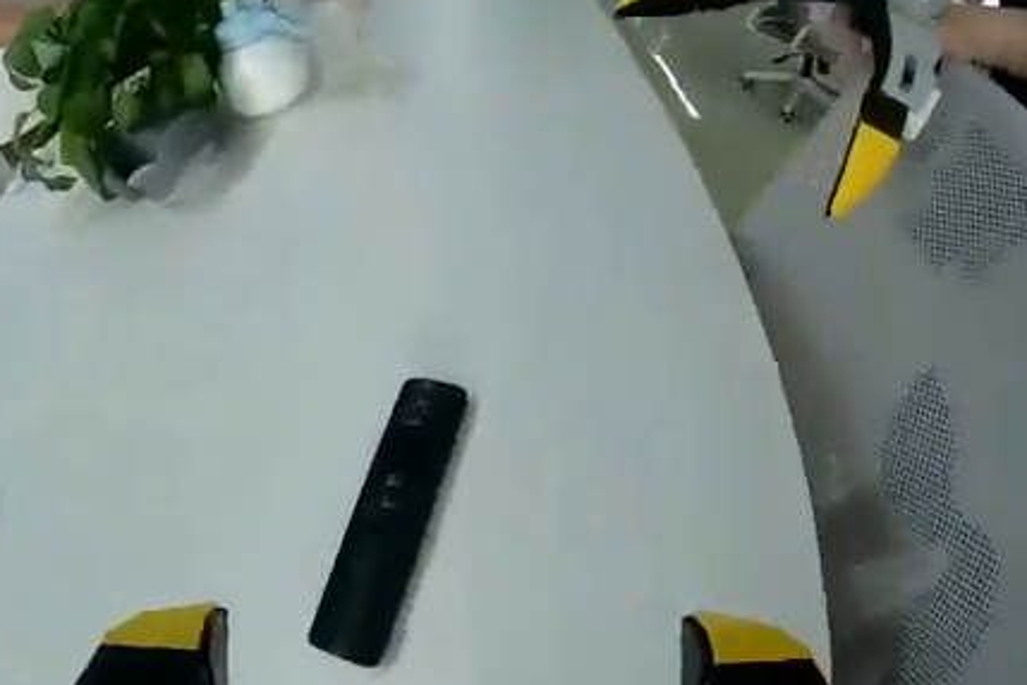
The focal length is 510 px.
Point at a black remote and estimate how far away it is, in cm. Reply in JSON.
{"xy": [355, 611], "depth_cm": 21.0}
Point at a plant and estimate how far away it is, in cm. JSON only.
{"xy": [111, 65], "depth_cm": 36.3}
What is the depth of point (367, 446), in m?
0.273
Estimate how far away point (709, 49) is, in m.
2.006
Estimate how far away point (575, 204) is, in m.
0.359
